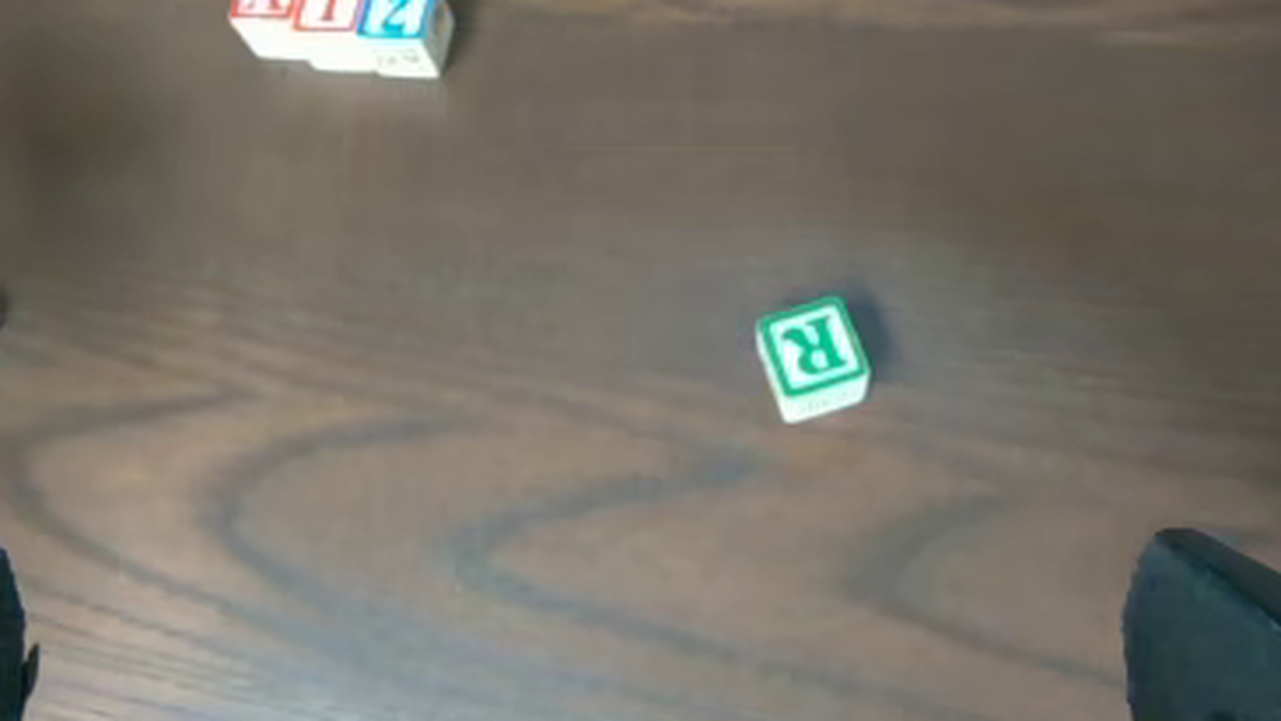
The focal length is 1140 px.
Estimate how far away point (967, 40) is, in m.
0.448
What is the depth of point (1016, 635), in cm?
35.5
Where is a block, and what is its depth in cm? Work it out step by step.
Location: (803, 337)
Edges: (797, 310), (830, 410)
Apparent size = √((830 − 797)² + (410 − 310)²) = 105 px
True size ≈ 3.5 cm
Distance from the camera = focal length × true size / apparent size = 1140 × 3.5 / 105 = 38.0 cm
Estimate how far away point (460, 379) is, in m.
0.427
